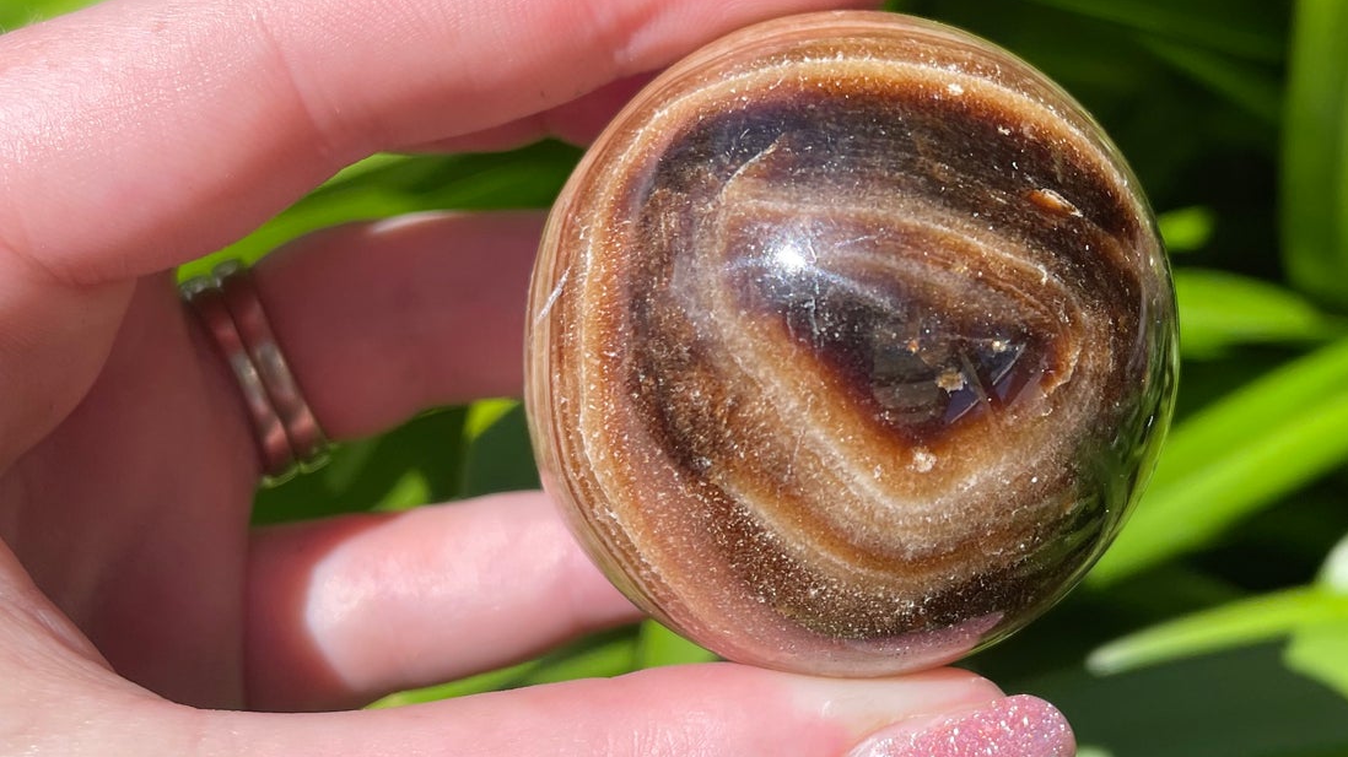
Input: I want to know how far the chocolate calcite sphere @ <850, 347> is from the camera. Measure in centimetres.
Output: approximately 17.3 cm
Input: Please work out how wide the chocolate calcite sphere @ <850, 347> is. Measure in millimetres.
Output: approximately 54 mm
